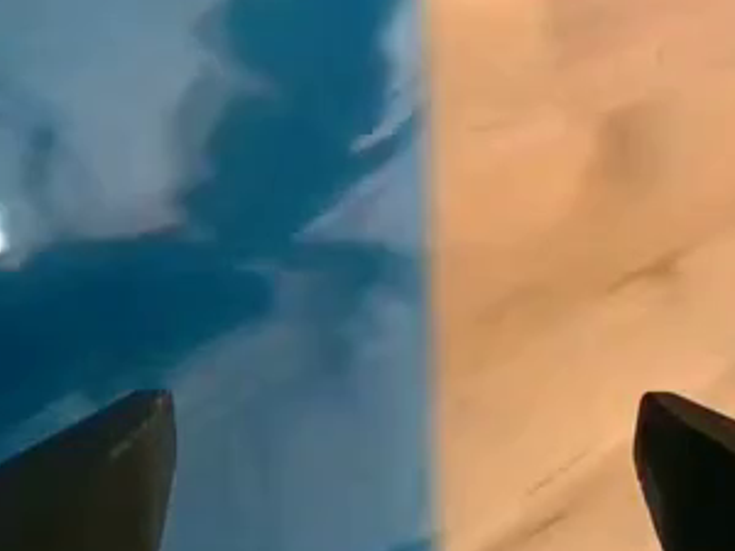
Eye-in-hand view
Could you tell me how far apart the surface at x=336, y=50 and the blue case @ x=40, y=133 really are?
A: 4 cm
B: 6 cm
B
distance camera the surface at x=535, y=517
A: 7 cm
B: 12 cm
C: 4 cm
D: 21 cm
D
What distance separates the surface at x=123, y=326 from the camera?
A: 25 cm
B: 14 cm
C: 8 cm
B
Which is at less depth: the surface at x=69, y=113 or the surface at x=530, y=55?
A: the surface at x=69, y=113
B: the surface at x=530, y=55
A
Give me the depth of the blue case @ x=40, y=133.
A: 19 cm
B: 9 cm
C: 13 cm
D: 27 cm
C
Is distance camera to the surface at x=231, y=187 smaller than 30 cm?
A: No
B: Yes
B
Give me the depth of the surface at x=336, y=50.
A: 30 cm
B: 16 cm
B
